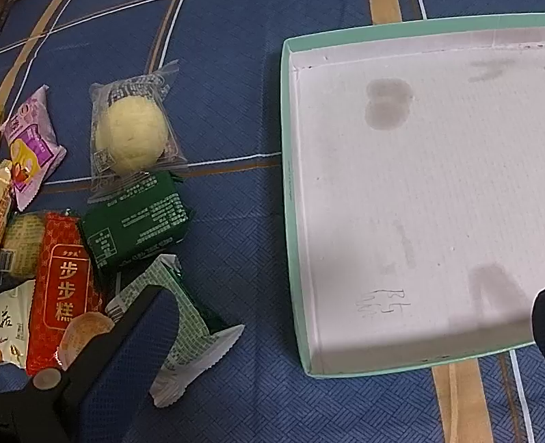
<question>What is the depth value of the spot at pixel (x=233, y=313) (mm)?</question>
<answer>244 millimeters</answer>
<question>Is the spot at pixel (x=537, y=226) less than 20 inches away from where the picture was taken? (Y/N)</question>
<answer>Y</answer>
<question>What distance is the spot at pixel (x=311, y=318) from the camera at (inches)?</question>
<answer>9.0 inches</answer>
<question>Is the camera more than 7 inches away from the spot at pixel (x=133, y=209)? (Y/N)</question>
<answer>Y</answer>
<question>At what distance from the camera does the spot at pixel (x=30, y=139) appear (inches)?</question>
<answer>12.1 inches</answer>
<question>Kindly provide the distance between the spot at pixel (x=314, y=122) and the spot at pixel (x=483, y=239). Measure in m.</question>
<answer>0.138 meters</answer>
